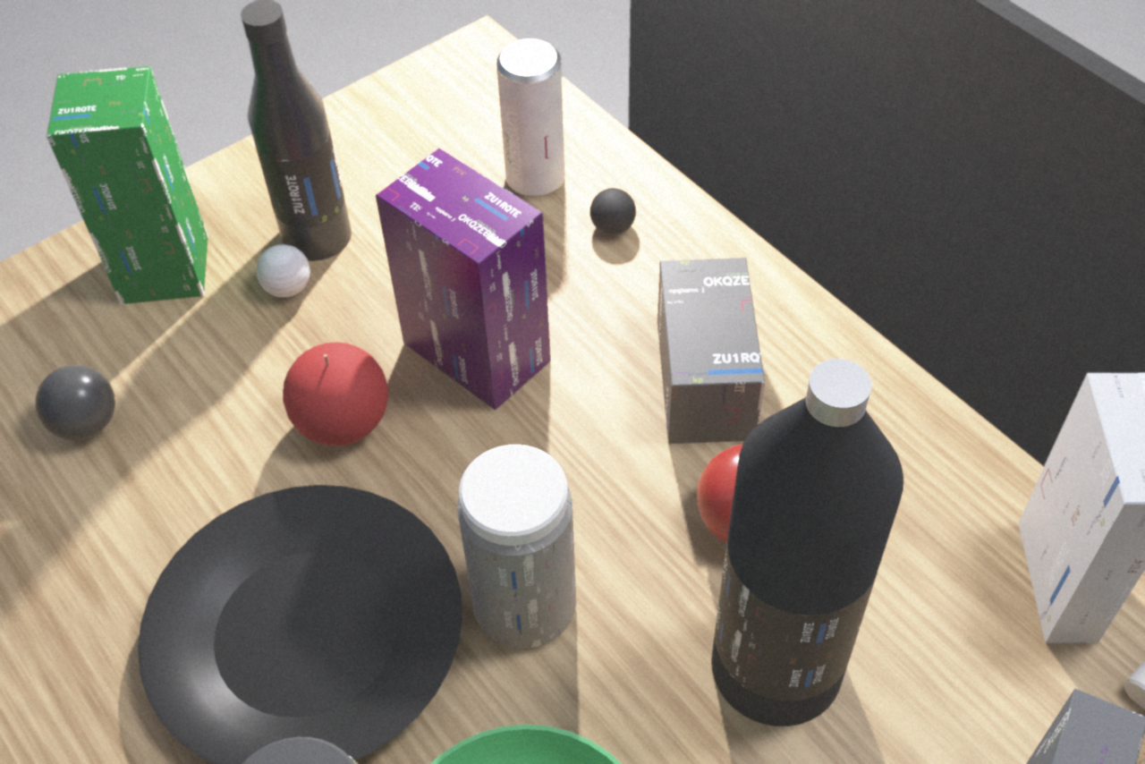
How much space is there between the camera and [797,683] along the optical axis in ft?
2.694

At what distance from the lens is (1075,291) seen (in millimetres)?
1153

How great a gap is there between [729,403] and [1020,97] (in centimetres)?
36.9

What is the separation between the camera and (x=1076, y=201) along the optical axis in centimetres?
109.8

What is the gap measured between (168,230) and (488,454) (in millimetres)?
379

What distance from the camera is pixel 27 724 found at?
886 millimetres

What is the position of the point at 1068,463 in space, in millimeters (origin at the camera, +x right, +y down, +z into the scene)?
(317, 52, 858)

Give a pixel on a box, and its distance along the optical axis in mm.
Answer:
[130,182], 1004 mm

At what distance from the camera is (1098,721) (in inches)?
26.97

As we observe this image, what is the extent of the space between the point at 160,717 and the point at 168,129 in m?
0.452

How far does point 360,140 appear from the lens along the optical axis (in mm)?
1223

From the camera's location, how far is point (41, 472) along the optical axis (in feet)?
3.306

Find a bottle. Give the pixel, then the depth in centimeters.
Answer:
(293, 140), 102.7 centimeters

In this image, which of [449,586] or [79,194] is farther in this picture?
[79,194]

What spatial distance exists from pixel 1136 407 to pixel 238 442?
2.069 feet

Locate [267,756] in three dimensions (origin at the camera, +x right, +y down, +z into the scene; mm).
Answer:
(-172, 211, 759)

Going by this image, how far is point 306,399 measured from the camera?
967 mm

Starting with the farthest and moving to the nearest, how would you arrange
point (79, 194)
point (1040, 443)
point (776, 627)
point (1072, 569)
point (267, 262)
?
point (1040, 443), point (267, 262), point (79, 194), point (1072, 569), point (776, 627)

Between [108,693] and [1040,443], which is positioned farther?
[1040,443]
